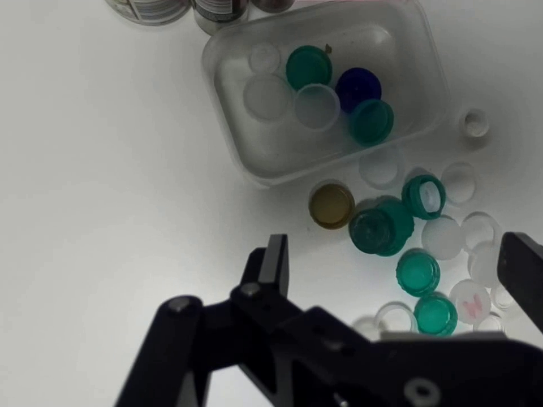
Q1. If fog creeps into the image from the top edge, which of the brown cap located at (332, 206) or the loose green caps is swallowed first?
A1. the brown cap

Q2. Would the test x > width / 2 evaluate to true for the loose green caps?
A2. yes

Q3. If the brown cap located at (332, 206) is struck on the side facing away from the loose green caps, which way does it get knocked from the camera's view, right or left?
A3. right

Q4. If a cursor that belongs on the tilted green cap located at (429, 195) sat on the brown cap located at (332, 206) instead, which way would it be off, right or left?
A4. left

Q5. If the tilted green cap located at (429, 195) gets towed away from the middle of the image, which side goes first, left or right?
A5. right

